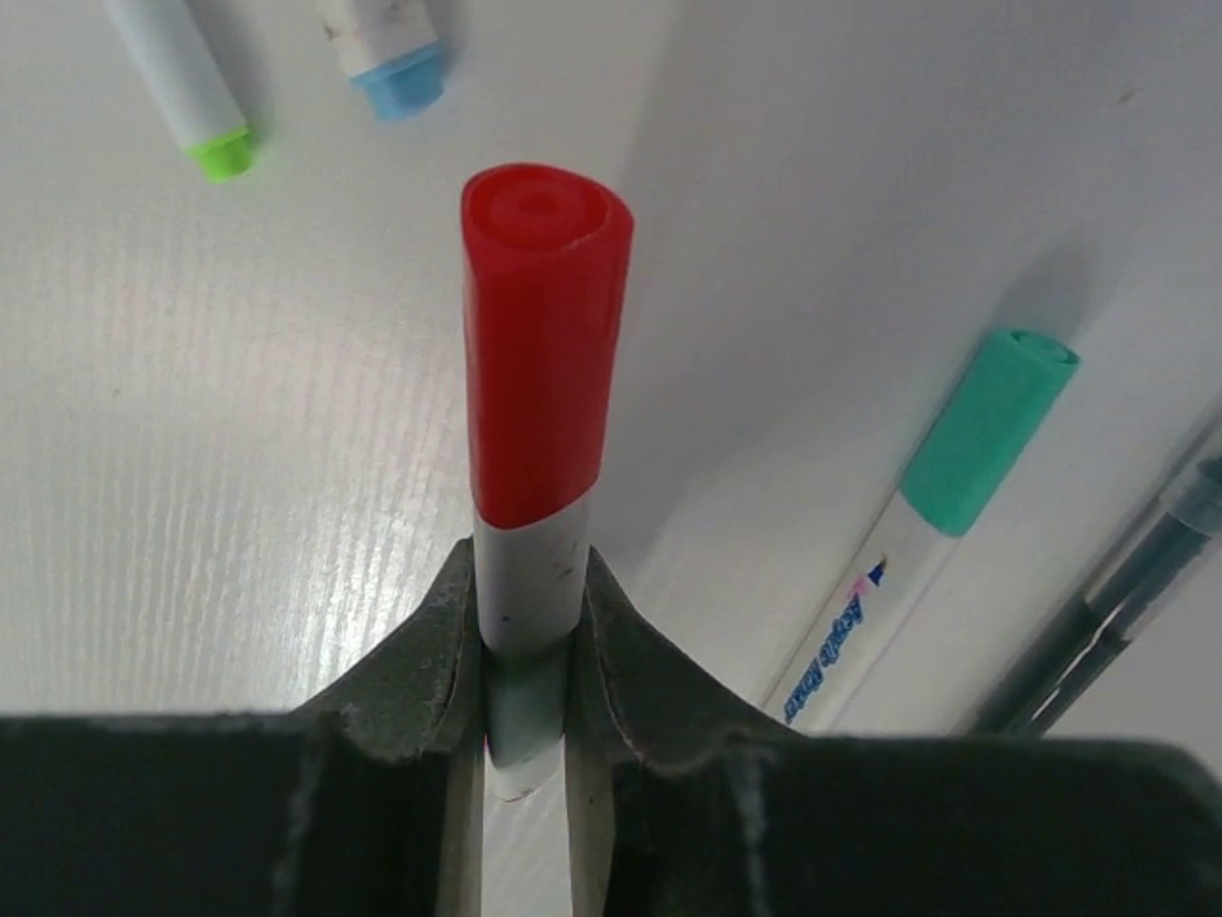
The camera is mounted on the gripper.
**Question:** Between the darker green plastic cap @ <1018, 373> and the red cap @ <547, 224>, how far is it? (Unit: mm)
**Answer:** approx 82 mm

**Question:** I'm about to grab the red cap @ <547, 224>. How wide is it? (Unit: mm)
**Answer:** roughly 14 mm

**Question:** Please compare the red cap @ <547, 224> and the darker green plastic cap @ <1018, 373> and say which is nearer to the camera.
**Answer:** Pretty sure it's the red cap.

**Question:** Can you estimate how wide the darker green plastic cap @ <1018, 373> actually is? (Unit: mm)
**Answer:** Approximately 12 mm.

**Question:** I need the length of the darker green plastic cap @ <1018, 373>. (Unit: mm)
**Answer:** Approximately 31 mm.

